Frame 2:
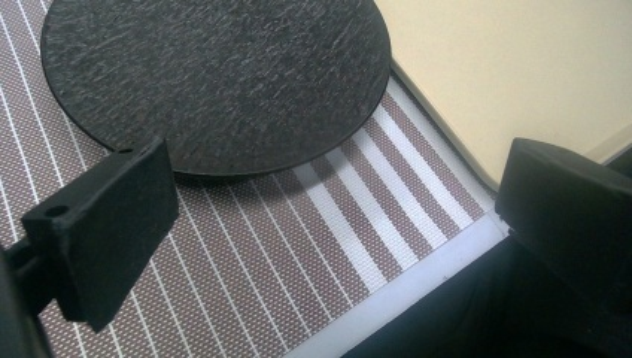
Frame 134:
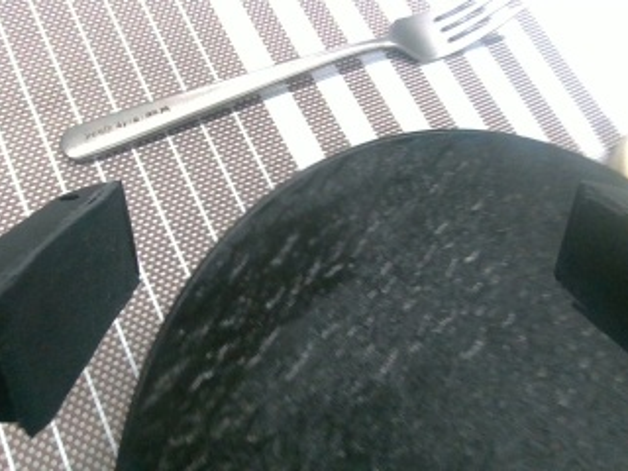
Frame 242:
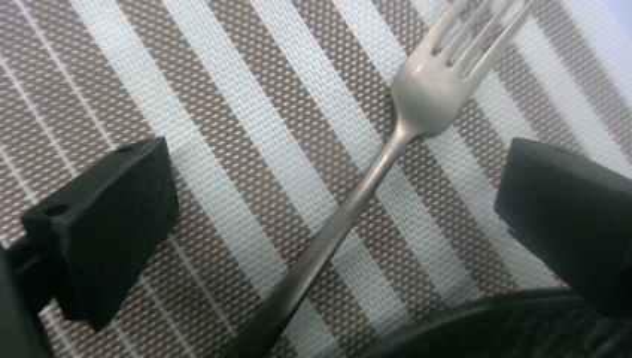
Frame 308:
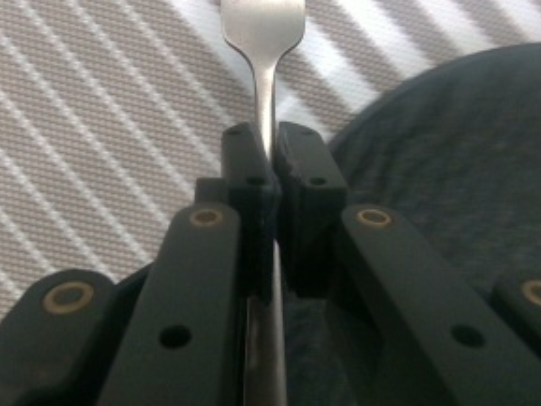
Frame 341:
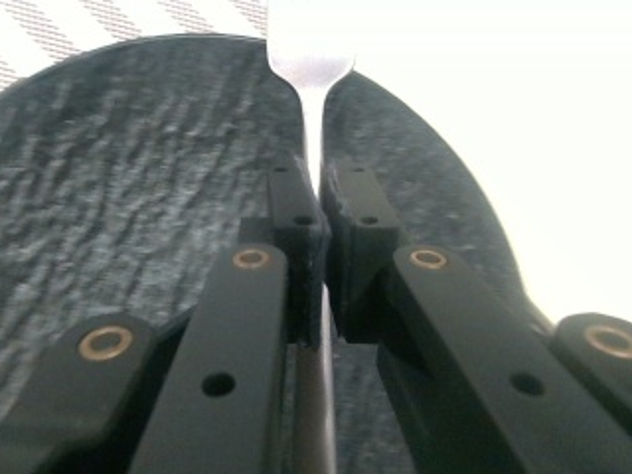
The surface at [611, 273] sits 189 millimeters from the camera.
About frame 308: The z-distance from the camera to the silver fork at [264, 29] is 122 millimeters.
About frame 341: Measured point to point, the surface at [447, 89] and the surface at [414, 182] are 55 millimeters apart.
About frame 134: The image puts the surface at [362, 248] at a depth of 133 millimeters.
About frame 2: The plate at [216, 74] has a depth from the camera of 201 millimeters.
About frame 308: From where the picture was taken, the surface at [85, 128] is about 128 millimeters away.
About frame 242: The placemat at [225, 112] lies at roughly 96 millimeters from the camera.
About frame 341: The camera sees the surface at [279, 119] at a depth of 153 millimeters.
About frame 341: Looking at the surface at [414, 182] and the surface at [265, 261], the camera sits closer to the surface at [265, 261].
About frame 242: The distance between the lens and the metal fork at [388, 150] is 99 millimeters.
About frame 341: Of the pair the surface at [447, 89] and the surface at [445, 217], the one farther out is the surface at [447, 89].
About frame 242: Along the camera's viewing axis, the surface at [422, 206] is 100 millimeters out.
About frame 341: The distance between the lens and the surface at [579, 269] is 186 millimeters.
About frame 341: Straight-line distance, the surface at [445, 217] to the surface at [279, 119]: 69 millimeters.
